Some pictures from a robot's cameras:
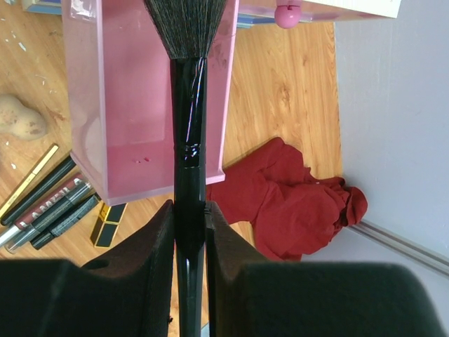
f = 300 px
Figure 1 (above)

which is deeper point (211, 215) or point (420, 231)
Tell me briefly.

Point (420, 231).

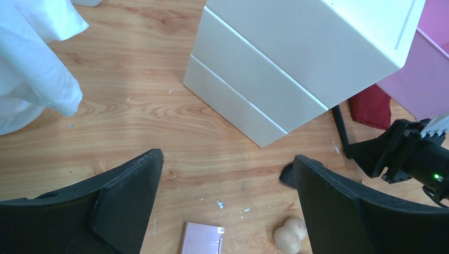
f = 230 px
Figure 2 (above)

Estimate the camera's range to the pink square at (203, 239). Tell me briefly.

About 29.8 cm.

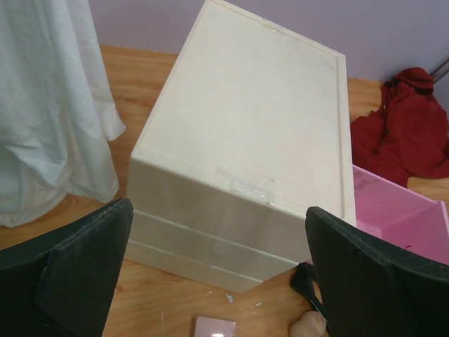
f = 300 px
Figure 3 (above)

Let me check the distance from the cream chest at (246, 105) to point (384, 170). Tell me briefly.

Best guess: 46.8 cm.

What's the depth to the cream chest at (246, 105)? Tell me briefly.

It's roughly 25.9 cm from the lens.

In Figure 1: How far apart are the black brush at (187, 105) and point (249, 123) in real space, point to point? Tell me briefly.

40.1 cm or so.

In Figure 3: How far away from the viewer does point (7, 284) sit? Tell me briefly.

Close to 6.1 cm.

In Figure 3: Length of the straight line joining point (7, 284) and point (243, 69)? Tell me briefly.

I'd say 25.8 cm.

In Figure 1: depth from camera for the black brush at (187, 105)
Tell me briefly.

12.2 cm from the camera.

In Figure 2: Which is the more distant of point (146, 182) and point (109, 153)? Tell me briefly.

It's point (109, 153).

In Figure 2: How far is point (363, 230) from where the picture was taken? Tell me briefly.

That's 7.3 cm.

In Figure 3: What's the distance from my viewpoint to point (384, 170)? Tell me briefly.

It's 61.2 cm away.

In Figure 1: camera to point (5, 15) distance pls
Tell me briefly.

Roughly 26.9 cm from the viewpoint.

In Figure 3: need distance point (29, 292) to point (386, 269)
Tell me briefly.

roughly 8.7 cm

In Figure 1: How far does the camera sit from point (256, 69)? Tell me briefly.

Point (256, 69) sits about 48.6 cm away.

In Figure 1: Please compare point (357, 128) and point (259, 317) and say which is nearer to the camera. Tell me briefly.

Point (259, 317).

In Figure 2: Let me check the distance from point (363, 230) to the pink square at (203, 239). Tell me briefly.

Somewhere around 26.3 cm.

